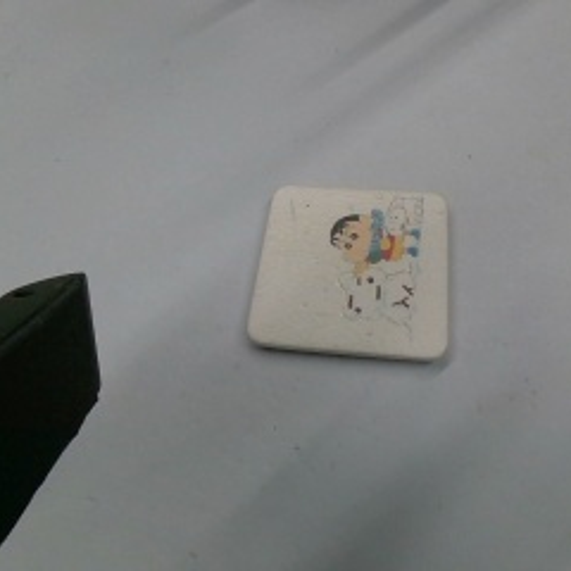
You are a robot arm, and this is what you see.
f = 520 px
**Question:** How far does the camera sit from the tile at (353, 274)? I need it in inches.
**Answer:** Approximately 6.5 inches.

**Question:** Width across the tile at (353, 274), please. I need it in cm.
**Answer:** Probably around 6.1 centimetres.

